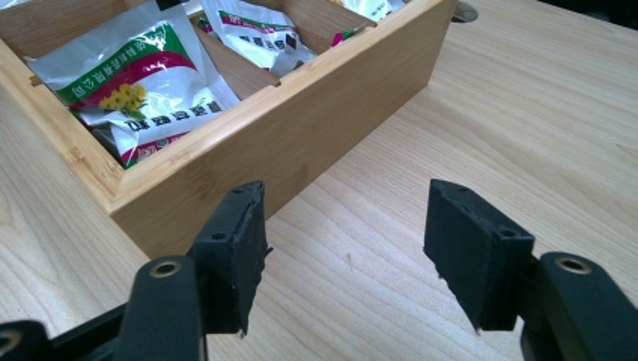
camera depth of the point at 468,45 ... 30.0 cm
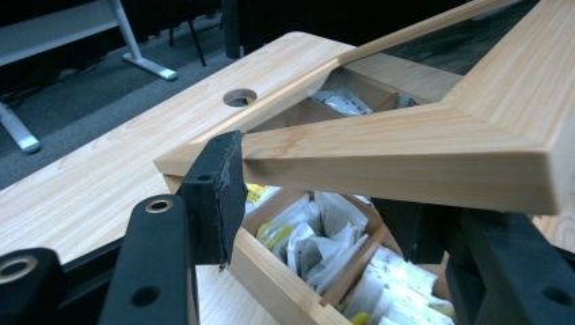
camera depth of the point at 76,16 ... 158.0 cm
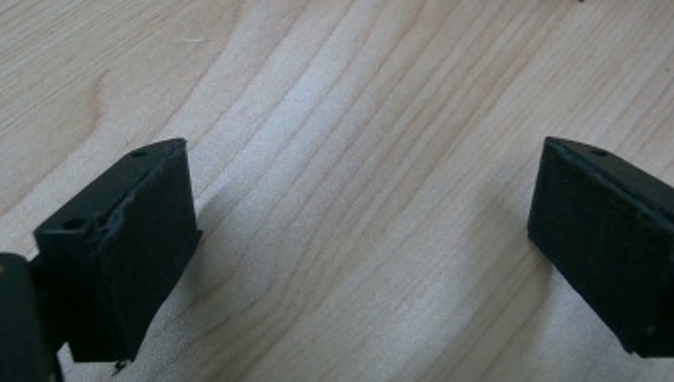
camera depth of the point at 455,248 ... 10.0 cm
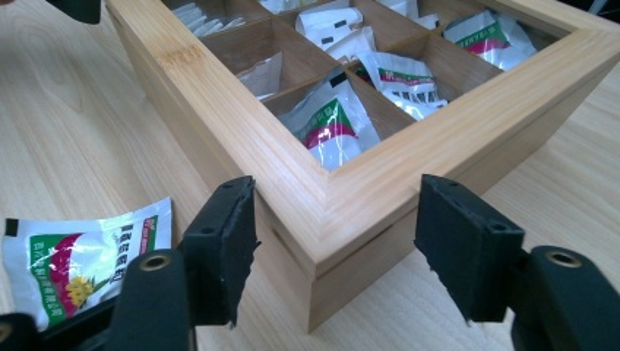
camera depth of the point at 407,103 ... 16.1 cm
